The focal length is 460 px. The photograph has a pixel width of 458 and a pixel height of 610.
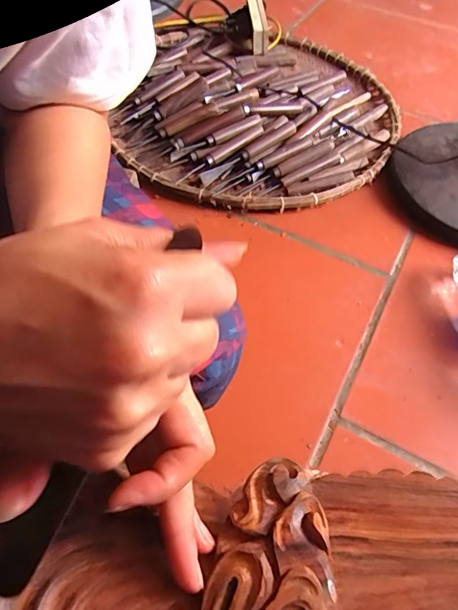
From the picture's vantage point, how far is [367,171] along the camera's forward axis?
70.7 cm

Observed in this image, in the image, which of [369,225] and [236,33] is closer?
[369,225]

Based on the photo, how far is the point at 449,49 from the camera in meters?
1.01

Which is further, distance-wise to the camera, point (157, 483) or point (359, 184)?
point (359, 184)

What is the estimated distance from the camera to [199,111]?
2.415 ft

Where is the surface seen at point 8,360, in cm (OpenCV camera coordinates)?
(-6.5, 1.6, 13.4)

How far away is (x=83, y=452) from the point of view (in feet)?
0.47

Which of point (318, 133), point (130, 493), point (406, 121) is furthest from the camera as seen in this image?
point (406, 121)

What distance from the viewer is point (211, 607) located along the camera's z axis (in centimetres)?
18.4

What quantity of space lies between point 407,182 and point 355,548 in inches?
23.53

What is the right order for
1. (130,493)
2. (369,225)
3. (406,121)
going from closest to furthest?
(130,493) → (369,225) → (406,121)

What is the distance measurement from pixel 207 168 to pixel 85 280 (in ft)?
1.94

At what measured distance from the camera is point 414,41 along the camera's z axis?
3.445 feet

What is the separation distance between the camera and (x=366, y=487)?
0.769 ft

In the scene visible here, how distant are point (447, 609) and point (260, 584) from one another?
3.04 inches

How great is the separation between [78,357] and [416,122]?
2.911 feet

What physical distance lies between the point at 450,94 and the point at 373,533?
0.92 metres

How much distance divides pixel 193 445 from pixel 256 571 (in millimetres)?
59

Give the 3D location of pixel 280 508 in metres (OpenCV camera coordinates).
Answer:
(0.024, 0.095, 0.214)

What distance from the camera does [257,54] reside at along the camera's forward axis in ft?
2.98

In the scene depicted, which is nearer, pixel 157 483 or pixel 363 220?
pixel 157 483

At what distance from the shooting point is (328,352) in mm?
537

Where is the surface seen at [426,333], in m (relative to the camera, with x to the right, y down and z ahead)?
(0.242, 0.035, 0.562)
